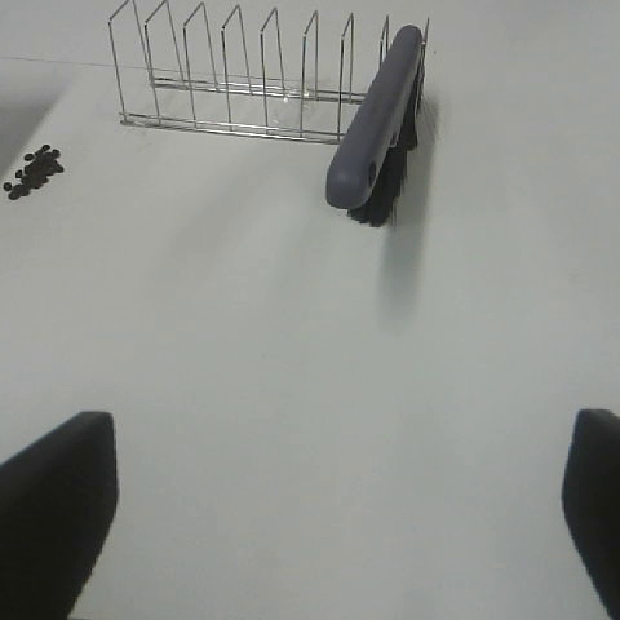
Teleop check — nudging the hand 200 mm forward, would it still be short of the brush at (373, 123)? yes
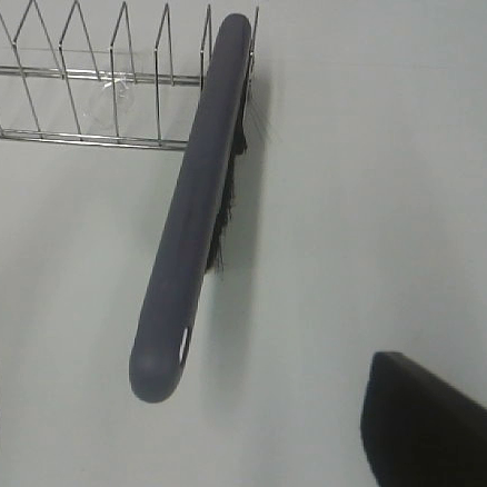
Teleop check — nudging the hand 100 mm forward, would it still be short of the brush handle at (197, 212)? yes
